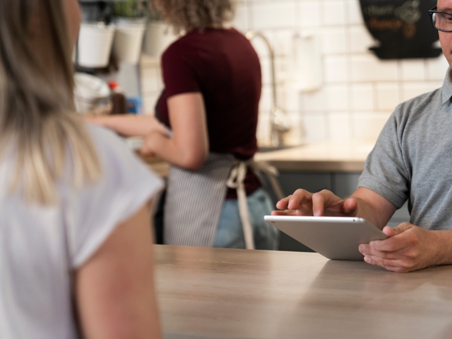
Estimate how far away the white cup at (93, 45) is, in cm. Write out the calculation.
Endpoints: (95, 23), (95, 68)
Physical size: about 19.7 cm
Apparent size = 68 - 23 = 45 px
Focal length: about 710 px
Depth = focal length * physical size / apparent size = 710 * 19.7 / 45 = 310.8 cm
